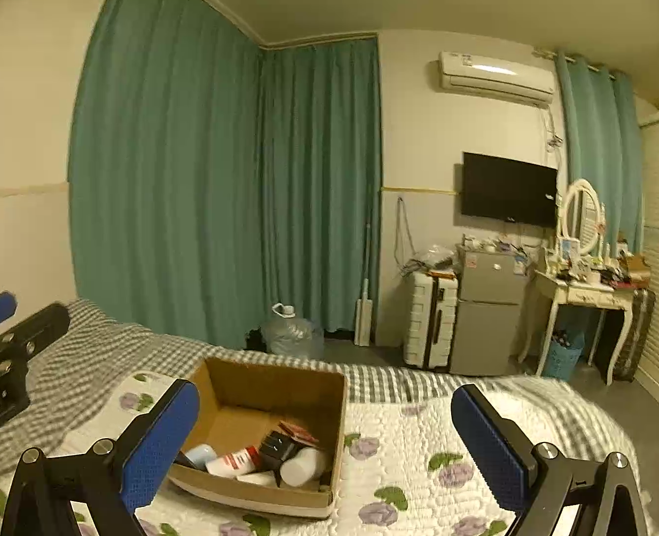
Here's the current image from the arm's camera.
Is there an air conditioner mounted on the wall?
Yes, a white air conditioner is mounted high on the wall.
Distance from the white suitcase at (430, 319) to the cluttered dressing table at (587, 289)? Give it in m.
I'd say 1.03m.
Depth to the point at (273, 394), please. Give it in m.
Approximately 0.43m.
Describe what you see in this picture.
A bedroom seen from behind a pair of black and blue gripper jaws, with a cardboard box of small items on a floral bed and curtains, a fridge, a TV and a dressing table in the background.
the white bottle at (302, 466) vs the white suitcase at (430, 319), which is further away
The white suitcase, it's more distant.
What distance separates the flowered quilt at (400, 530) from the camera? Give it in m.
Around 0.25m.
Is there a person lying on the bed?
No, nobody is there.
